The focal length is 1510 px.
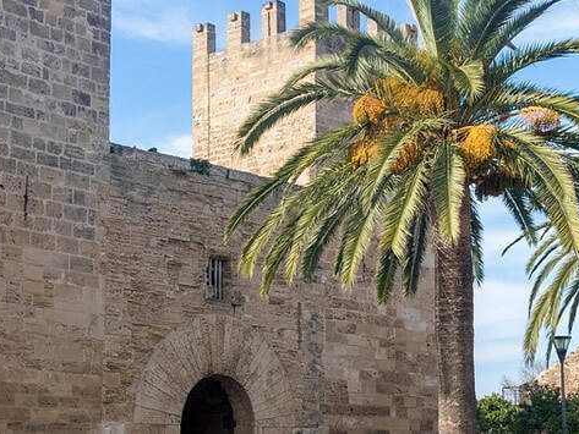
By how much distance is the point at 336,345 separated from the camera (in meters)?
17.5

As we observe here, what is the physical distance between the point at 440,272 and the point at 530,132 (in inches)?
57.1

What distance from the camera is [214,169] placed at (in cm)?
1648

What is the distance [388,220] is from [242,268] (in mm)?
1937

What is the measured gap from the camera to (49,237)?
46.9 feet

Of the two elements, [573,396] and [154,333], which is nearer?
[154,333]

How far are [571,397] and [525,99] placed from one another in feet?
40.4

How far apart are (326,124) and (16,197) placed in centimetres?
556

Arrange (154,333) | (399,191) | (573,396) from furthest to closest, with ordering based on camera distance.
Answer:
(573,396), (154,333), (399,191)

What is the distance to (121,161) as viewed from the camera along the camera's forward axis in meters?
15.2

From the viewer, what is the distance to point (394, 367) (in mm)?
18314

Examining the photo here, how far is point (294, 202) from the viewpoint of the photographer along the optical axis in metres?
14.0

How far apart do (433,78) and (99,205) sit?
3.66 meters

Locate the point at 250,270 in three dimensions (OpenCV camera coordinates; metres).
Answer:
(-0.36, 0.50, 14.06)

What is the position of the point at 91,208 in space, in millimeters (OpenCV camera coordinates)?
(-1935, -84, 14807)

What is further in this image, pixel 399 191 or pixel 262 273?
pixel 262 273

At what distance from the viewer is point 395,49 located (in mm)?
13497

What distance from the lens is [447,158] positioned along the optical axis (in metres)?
12.7

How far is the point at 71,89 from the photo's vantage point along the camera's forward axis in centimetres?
1479

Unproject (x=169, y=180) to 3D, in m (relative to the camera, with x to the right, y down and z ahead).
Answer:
(-1.25, -0.38, 15.85)

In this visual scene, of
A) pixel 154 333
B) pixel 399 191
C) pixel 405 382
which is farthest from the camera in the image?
pixel 405 382

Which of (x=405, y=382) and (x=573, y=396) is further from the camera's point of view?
(x=573, y=396)

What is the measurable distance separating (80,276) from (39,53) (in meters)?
2.18
